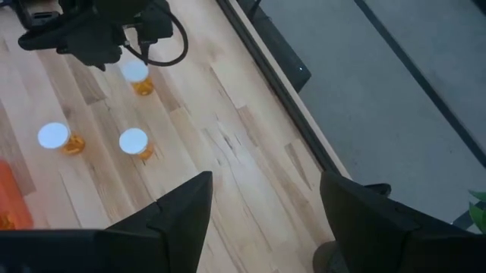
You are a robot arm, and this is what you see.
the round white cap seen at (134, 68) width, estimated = 47 millimeters
